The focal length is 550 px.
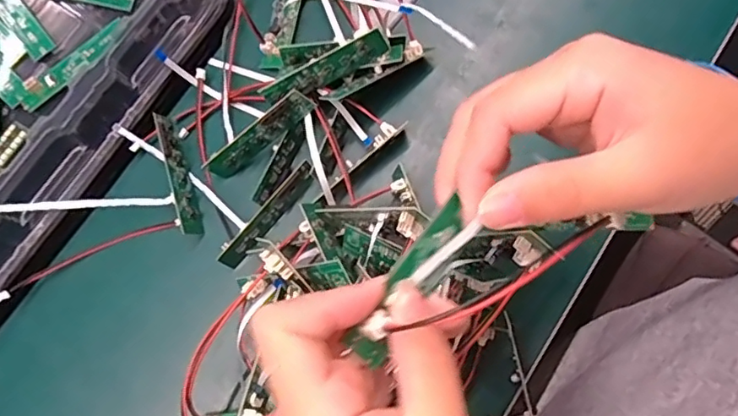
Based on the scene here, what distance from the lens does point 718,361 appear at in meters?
0.242

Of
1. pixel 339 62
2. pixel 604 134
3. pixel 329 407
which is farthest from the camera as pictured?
pixel 339 62

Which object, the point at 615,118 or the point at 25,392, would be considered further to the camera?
the point at 25,392

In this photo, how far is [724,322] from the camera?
24.8cm

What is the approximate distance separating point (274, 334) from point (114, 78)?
0.825 feet

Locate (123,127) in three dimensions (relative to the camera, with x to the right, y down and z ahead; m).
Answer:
(-0.160, -0.053, 0.362)

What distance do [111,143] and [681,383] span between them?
14.19 inches

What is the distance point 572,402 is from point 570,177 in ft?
0.752

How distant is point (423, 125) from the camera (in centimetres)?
37.5

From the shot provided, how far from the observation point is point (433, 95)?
1.240 feet

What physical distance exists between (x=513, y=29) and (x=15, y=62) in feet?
1.122

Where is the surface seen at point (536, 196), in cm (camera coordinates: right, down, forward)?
(5.4, -0.4, 17.8)

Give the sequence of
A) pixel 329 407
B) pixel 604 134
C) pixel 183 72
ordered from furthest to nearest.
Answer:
pixel 183 72, pixel 604 134, pixel 329 407

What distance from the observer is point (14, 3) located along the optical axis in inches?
15.20

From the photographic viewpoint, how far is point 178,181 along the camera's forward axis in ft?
1.185

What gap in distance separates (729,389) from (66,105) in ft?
1.240

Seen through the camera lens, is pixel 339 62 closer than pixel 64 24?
Yes

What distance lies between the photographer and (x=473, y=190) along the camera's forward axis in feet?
0.635

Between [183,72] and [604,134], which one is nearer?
[604,134]

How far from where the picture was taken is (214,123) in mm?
386

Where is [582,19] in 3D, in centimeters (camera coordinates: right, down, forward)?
(14.6, -12.9, 37.9)

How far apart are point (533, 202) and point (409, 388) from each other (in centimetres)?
7.1

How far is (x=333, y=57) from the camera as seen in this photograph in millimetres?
338
